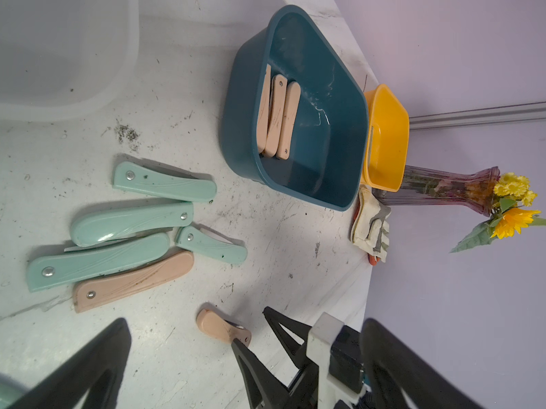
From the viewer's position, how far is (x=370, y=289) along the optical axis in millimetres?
777

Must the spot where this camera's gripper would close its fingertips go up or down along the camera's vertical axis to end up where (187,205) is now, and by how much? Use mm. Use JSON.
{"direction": "up", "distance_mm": 49}

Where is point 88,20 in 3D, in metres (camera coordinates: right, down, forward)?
(-0.130, -0.122, 0.147)

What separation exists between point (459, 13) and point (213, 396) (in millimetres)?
655

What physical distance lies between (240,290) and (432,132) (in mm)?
735

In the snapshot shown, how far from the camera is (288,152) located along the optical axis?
322 mm

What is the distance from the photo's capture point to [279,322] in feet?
0.969

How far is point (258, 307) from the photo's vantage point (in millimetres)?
328

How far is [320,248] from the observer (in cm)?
45.3

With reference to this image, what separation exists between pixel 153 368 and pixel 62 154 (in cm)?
19.8

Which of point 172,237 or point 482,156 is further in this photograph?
point 482,156

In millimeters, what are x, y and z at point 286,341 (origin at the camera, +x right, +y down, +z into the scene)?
(15, 167, 306)

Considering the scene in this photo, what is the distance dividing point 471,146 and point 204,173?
2.464 feet

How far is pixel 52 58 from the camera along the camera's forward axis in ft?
0.442

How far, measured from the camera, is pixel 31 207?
13.5 cm

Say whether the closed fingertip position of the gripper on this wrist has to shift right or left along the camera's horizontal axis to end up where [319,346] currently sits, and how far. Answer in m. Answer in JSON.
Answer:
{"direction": "right", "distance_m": 0.047}

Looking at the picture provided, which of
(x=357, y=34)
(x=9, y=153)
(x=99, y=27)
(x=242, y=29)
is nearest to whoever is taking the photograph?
(x=9, y=153)

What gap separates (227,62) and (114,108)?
0.127 meters

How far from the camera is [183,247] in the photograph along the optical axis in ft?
0.715

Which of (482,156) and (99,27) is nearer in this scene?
(99,27)

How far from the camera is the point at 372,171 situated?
58.0 centimetres

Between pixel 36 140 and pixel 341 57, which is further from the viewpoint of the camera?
pixel 341 57

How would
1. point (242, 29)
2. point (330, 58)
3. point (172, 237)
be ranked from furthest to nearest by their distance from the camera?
point (330, 58), point (242, 29), point (172, 237)

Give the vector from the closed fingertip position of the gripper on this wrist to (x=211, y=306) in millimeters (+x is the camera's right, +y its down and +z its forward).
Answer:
(-62, 62, 168)

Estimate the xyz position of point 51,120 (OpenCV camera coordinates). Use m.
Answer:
(-0.149, -0.053, 0.138)

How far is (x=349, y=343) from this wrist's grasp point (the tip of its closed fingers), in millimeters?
133

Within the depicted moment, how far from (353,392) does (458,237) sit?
0.649 meters
